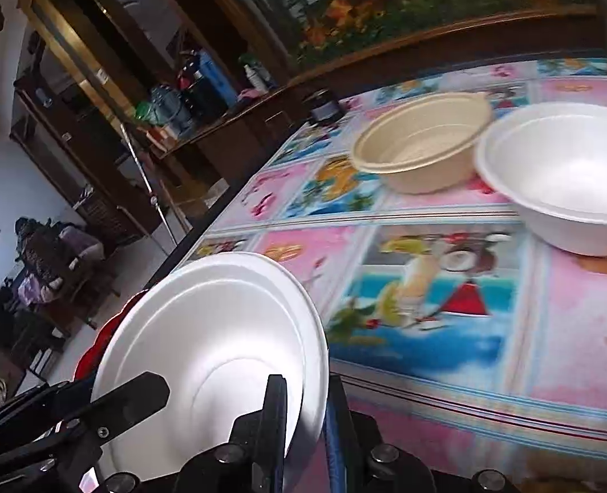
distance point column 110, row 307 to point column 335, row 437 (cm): 331
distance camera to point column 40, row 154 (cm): 370
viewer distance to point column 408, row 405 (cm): 17
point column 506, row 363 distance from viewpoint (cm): 16
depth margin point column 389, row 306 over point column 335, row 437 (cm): 15
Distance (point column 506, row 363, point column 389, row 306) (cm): 9
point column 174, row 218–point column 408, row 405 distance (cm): 265
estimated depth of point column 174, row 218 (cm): 258
